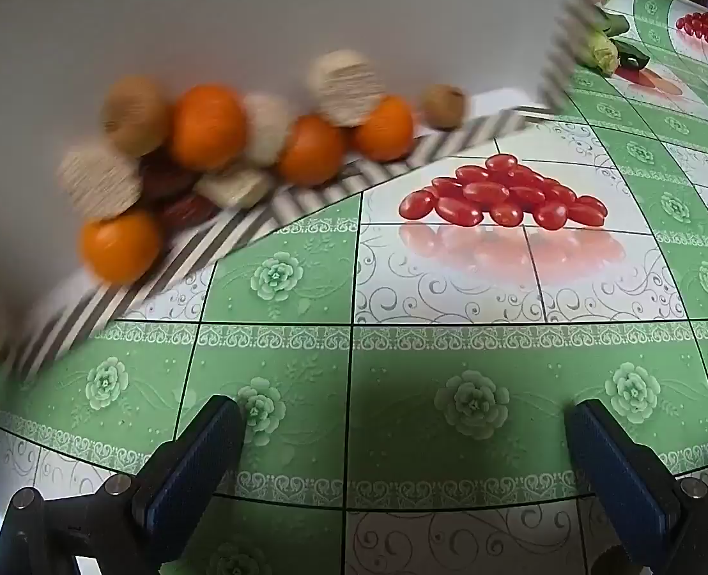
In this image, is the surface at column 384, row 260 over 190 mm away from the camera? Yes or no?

no

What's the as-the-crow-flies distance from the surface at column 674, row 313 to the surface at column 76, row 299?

Straight line: 259 mm.

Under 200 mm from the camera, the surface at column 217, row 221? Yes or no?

yes

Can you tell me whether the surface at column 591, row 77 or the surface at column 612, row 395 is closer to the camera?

The surface at column 612, row 395 is nearer the lens.

